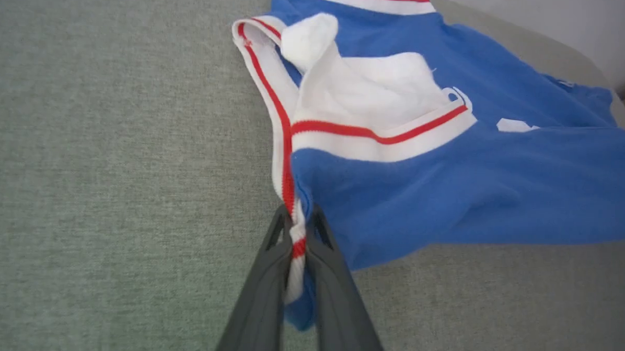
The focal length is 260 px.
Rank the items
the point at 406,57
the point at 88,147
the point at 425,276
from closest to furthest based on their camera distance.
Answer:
the point at 88,147
the point at 425,276
the point at 406,57

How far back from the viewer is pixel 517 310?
0.172 metres

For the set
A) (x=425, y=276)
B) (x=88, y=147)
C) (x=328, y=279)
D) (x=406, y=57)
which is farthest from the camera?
(x=406, y=57)

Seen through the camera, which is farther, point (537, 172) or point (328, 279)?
point (537, 172)

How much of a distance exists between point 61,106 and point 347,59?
17.4 centimetres

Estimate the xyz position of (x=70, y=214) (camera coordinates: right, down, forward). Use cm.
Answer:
(-11.6, 1.9, 11.8)

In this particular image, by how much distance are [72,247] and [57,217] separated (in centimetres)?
1.7

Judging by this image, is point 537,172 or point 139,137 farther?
point 537,172

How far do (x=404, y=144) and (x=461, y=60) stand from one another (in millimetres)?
140

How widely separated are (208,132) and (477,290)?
0.641ft

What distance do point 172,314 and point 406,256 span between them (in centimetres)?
12.9

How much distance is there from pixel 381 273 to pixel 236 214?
0.089 m

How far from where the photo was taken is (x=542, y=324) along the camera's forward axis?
0.578 ft

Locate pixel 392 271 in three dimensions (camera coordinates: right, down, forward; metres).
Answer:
(0.047, 0.057, 0.153)

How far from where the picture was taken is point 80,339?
0.353 feet

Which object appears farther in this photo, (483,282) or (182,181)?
(483,282)

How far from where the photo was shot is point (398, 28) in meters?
0.225

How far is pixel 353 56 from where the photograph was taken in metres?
0.190

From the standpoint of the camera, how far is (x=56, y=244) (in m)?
0.113

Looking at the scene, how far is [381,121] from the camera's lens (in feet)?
0.534

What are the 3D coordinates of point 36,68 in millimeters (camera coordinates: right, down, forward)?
(-156, -61, 135)

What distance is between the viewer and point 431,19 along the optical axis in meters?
0.241

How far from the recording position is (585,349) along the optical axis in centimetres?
18.6
